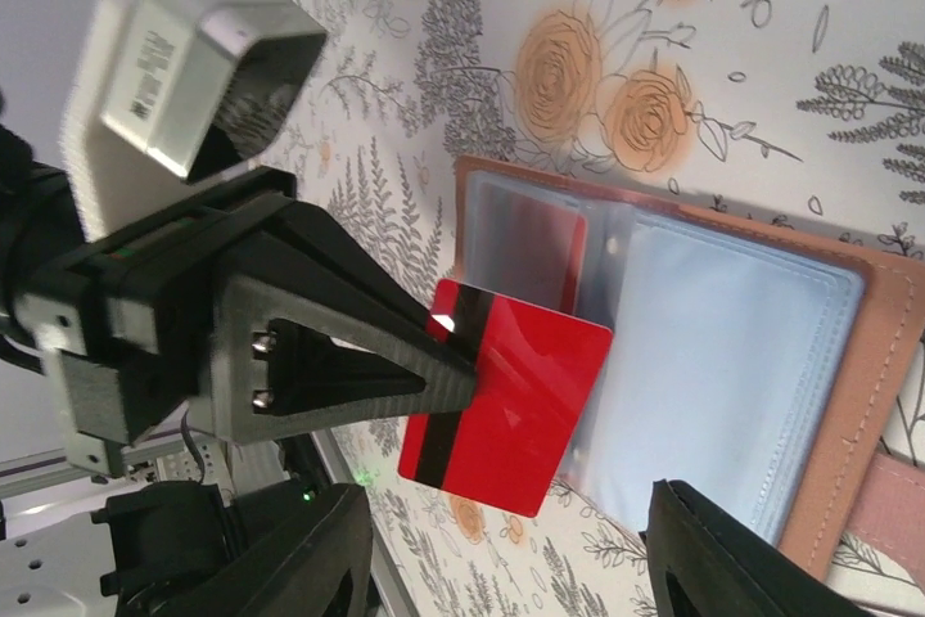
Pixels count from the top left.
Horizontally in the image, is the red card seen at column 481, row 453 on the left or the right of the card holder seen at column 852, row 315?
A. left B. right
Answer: A
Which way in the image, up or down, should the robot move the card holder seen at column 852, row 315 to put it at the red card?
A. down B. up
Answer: A
